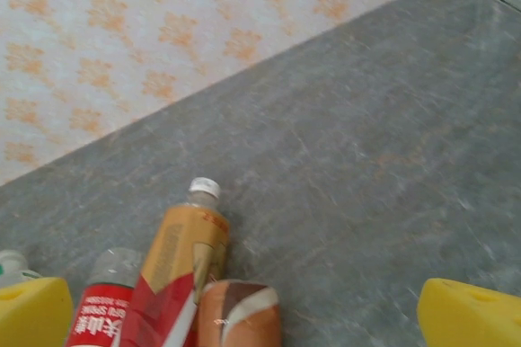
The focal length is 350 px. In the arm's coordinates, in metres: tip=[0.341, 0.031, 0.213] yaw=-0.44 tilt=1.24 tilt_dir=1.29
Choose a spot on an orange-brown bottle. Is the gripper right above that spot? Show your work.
Orange-brown bottle: at (238, 331)
Where the gripper would land: below the image
Offset right in the image ≈ -0.068 m
Offset up in the image ≈ 0.039 m
Image right, in the arm's axes = (cos(yaw), sin(yaw)) = (cos(-0.44), sin(-0.44)) = (0.905, -0.426)
Image up, in the arm's axes = (-sin(yaw), cos(yaw)) = (0.426, 0.905)
Move = offset right × image right + offset up × image up = -0.068 × (0.905, -0.426) + 0.039 × (0.426, 0.905) = (-0.045, 0.064) m
Target = tip + move = (0.341, 0.031) + (-0.045, 0.064) = (0.296, 0.095) m
Distance to move = √((-0.045)² + 0.064²) = 0.078 m
Lined up (within 0.02 m)? 0.078 ≥ 0.02, so no
